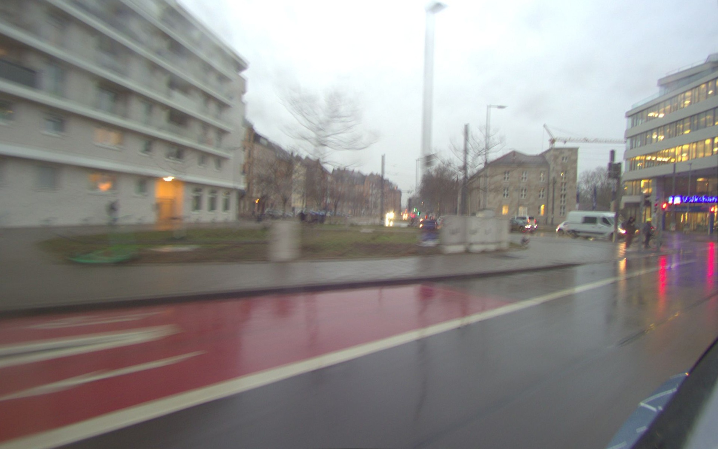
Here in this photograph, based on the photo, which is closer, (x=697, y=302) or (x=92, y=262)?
(x=697, y=302)

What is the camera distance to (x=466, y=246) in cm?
1458

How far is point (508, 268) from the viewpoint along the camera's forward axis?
1075cm

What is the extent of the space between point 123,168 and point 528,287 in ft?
91.8

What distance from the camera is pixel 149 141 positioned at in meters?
29.6

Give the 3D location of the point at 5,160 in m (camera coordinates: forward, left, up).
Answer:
(19.74, 18.54, 3.05)

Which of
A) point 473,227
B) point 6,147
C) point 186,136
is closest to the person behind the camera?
point 473,227

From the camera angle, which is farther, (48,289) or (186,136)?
(186,136)

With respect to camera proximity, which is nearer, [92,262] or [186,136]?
[92,262]

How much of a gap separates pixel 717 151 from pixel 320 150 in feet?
193

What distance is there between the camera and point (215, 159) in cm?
3956

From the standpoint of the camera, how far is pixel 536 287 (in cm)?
842

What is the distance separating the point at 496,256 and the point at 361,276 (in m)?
6.89

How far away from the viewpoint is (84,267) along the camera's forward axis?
8546 mm

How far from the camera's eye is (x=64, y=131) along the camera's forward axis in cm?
2257

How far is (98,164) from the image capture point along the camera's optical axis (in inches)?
971

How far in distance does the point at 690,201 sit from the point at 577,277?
7193 cm

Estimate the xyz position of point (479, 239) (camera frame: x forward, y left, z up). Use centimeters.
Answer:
(1506, -510, -76)

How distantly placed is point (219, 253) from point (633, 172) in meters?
74.5

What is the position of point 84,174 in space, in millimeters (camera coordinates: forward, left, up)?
(24341, 17702, 2853)

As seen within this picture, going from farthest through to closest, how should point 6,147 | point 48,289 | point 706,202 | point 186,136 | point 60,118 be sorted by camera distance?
point 706,202 → point 186,136 → point 60,118 → point 6,147 → point 48,289

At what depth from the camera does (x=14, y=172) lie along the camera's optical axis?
66.1 ft

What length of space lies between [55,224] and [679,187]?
218ft
